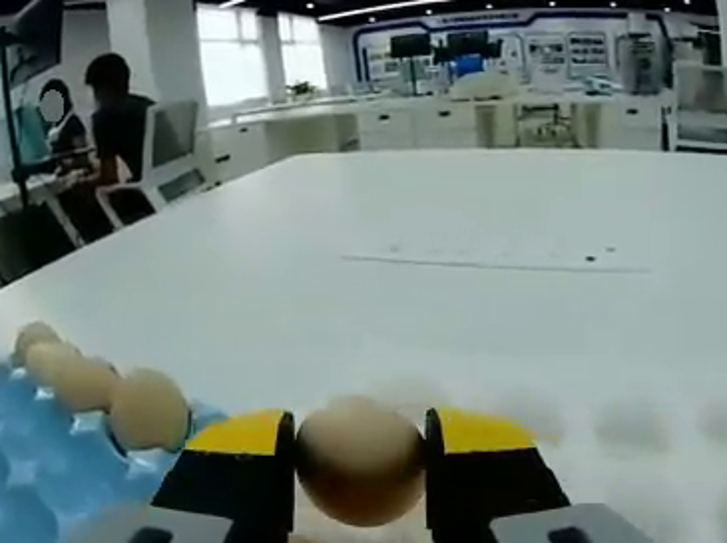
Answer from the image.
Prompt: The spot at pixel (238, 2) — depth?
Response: About 5.01 metres.

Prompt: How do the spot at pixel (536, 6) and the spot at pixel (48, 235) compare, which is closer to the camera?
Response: It's the spot at pixel (48, 235).

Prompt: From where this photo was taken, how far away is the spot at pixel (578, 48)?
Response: Maybe 4.90 metres.

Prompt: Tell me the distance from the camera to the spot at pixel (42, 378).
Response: The spot at pixel (42, 378) sits about 0.20 metres away.

